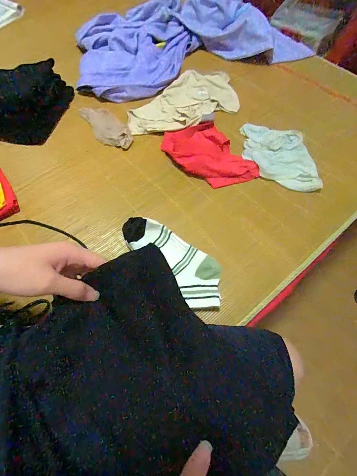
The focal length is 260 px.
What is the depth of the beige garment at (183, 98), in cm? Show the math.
Opposite edges: (128, 126), (236, 92)
Actual size ≈ 29.7 cm
Apparent size = sqrt((236 - 128)^2 + (126 - 92)^2) = 113 px
Depth = focal length * actual size / apparent size = 260 * 29.7 / 113 = 68.3 cm
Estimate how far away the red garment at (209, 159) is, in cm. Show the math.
Opposite edges: (164, 133), (259, 176)
Actual size ≈ 23.2 cm
Apparent size = sqrt((259 - 164)^2 + (176 - 133)^2) = 104 px
Depth = focal length * actual size / apparent size = 260 * 23.2 / 104 = 58.0 cm
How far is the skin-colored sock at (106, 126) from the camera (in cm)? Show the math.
Opposite edges: (80, 109), (130, 147)
Actual size ≈ 15.4 cm
Apparent size = sqrt((130 - 80)^2 + (147 - 109)^2) = 63 px
Depth = focal length * actual size / apparent size = 260 * 15.4 / 63 = 63.6 cm
